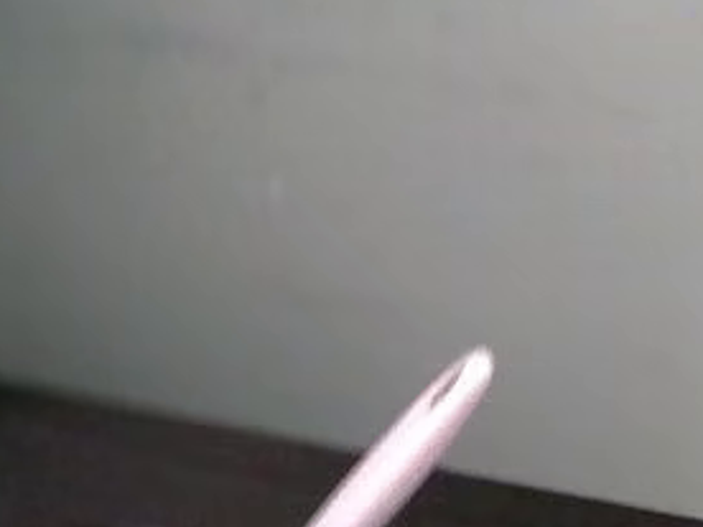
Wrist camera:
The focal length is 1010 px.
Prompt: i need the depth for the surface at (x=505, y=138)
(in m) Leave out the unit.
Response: 0.737

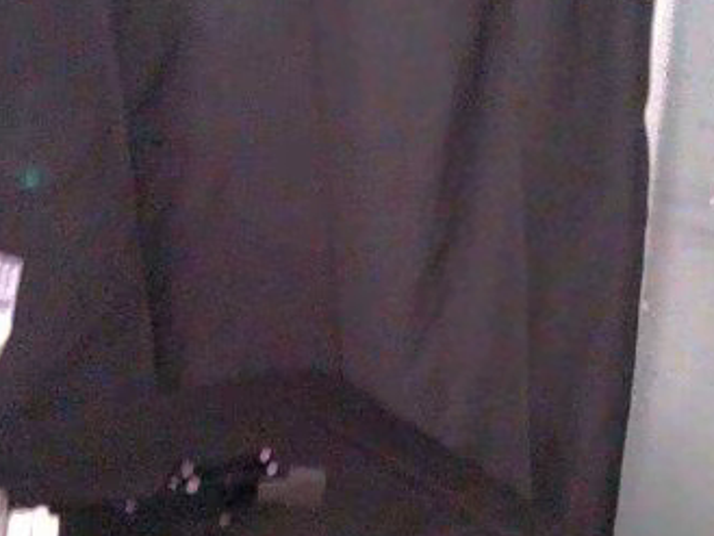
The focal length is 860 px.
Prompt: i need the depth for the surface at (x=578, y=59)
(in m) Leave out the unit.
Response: 0.835

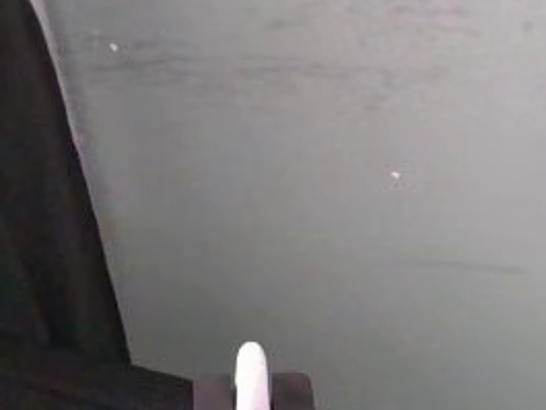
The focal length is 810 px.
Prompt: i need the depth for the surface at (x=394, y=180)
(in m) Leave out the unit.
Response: 0.799

